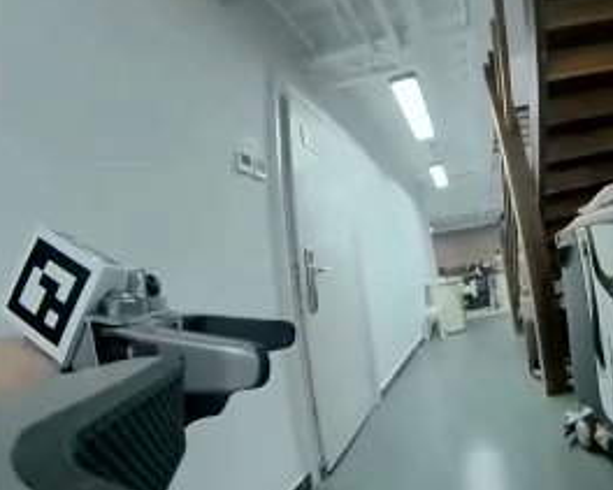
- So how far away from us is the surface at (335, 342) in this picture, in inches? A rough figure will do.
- The depth is 78 in.
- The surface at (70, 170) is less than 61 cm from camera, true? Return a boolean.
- false
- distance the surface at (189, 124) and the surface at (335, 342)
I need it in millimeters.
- Straight line: 1362 mm.
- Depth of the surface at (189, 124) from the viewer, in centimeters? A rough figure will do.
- Depth: 123 cm.
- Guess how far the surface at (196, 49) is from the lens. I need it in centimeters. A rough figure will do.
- About 128 cm.
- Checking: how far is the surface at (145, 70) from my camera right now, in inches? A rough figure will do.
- Estimated at 42 in.
